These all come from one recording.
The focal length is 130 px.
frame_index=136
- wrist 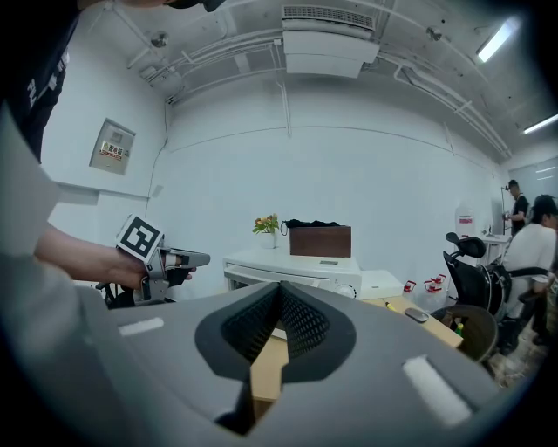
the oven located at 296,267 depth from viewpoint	0.3 m
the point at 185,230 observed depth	1.3 m
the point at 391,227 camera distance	1.1 m
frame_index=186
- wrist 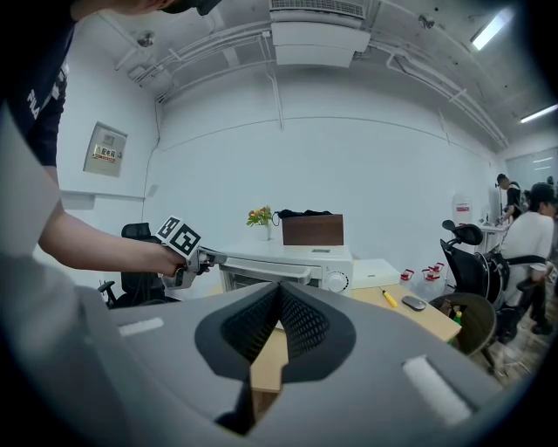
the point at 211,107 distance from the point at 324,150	1.5 m
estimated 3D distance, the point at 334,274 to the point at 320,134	1.4 m
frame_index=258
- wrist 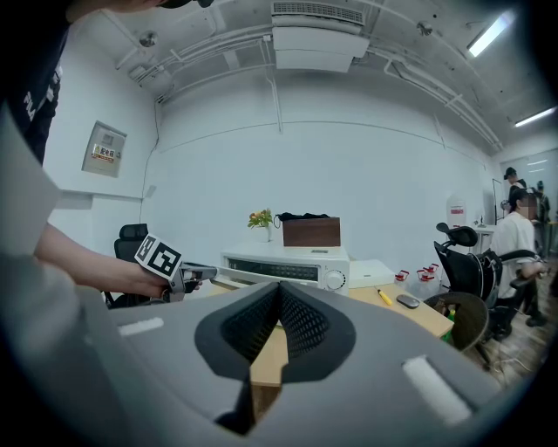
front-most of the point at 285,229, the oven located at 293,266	the oven located at 293,266
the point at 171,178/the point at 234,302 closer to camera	the point at 234,302
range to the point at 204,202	1.3 m
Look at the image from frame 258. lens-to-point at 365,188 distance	1.2 m
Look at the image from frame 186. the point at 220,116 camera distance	1.3 m
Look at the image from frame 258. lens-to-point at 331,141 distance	1.2 m
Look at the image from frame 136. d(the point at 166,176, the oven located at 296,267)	2.0 m
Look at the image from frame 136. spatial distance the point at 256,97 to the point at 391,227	2.2 m
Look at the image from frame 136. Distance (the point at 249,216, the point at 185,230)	0.8 m
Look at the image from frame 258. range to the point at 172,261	0.2 m
